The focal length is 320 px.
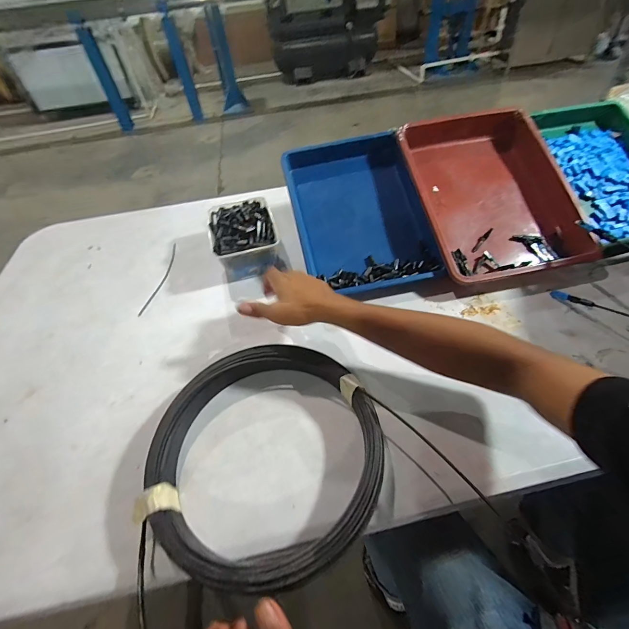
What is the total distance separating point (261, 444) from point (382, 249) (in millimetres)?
384

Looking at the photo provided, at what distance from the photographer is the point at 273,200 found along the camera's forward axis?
0.73 meters

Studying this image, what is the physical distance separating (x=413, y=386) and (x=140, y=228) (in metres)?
0.67

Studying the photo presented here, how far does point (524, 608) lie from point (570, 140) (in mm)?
805

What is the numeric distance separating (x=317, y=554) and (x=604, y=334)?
19.57 inches

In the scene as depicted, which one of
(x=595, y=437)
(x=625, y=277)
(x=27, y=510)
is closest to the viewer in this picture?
(x=595, y=437)

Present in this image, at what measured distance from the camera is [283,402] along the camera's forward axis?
0.44 meters

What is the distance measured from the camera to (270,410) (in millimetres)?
438

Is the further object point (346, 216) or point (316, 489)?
point (346, 216)

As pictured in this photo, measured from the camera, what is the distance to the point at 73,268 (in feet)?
2.16

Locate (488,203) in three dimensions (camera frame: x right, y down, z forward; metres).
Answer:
(0.332, -0.211, 0.614)

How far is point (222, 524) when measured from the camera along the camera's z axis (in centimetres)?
34.9

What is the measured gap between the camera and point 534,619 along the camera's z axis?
391mm

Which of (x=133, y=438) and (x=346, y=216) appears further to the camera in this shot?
(x=346, y=216)

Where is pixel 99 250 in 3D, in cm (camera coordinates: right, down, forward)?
(-45.8, -13.7, 69.8)

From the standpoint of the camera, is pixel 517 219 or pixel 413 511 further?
pixel 517 219

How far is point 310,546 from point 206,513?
0.13m

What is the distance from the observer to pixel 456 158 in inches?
25.58

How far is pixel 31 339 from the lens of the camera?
1.776ft

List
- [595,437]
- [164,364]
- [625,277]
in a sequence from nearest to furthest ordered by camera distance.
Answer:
[595,437]
[164,364]
[625,277]

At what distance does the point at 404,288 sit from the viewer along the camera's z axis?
1.940 feet

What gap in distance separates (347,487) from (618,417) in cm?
25.2

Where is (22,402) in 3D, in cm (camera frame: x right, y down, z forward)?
(-41.9, 12.7, 47.1)
